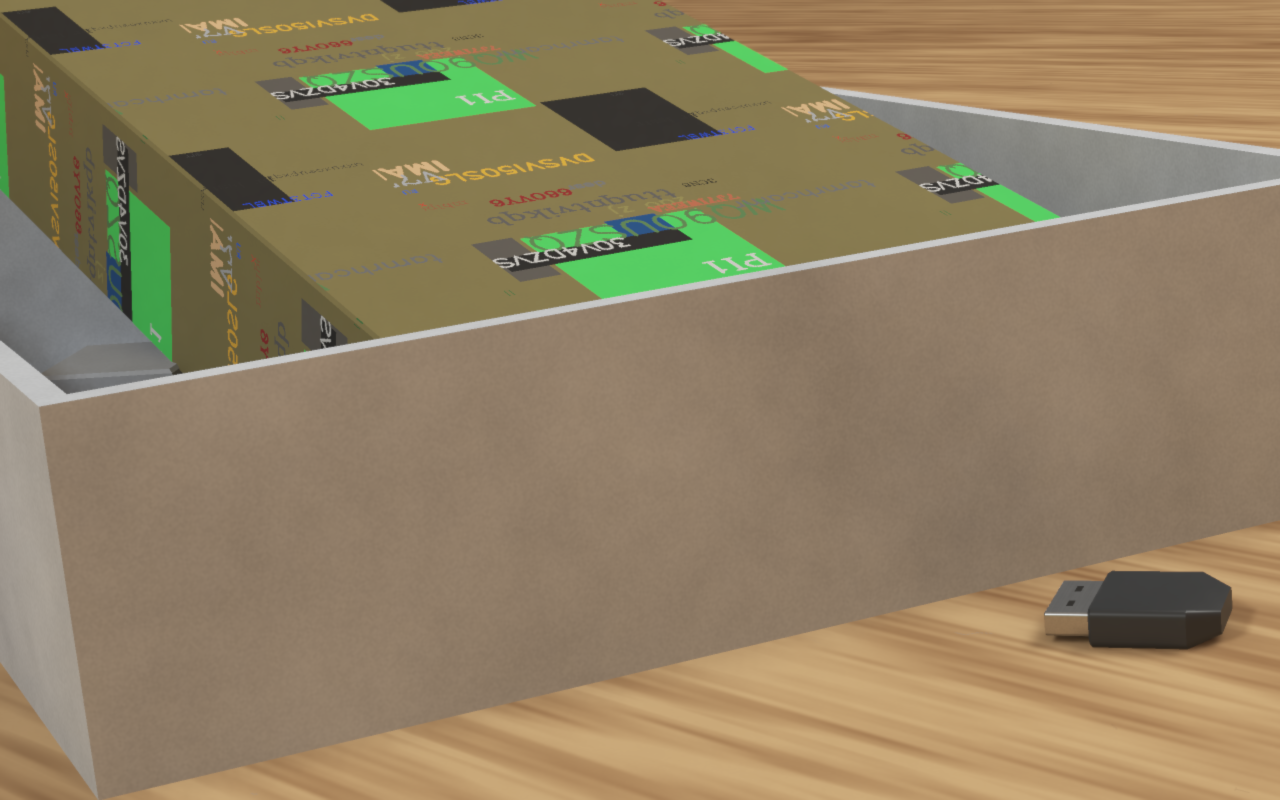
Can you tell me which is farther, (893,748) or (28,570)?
(28,570)

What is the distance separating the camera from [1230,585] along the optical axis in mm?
544

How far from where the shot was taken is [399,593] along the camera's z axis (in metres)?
0.502

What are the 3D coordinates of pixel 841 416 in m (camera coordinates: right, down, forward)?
(0.041, 0.003, 0.535)

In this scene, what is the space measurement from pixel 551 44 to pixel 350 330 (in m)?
0.198

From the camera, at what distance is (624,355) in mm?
513

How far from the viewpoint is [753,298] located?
52.2 centimetres

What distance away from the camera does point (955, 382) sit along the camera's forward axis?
0.544 metres

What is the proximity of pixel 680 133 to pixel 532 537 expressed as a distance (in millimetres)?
201

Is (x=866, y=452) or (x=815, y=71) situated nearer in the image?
(x=866, y=452)

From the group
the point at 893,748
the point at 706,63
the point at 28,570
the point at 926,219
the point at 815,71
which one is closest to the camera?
the point at 893,748

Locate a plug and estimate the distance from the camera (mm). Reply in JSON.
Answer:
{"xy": [1141, 609], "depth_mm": 509}

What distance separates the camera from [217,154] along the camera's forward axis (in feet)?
2.138

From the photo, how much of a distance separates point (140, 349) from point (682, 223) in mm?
157

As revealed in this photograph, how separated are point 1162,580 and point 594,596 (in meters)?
0.114

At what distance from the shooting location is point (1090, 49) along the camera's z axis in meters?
1.512

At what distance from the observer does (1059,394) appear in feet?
1.822

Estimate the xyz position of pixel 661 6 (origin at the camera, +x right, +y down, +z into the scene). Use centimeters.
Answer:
(0.6, -11.7, 78.4)
